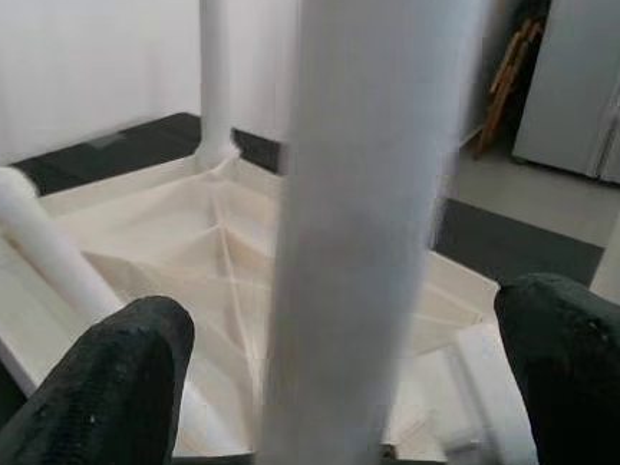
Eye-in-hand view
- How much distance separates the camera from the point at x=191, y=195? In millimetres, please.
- about 579 mm
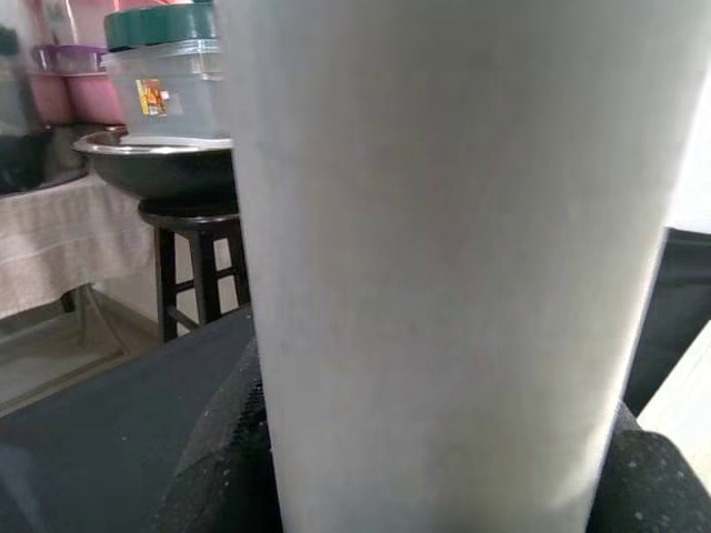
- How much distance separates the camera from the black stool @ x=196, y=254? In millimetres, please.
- about 767 mm
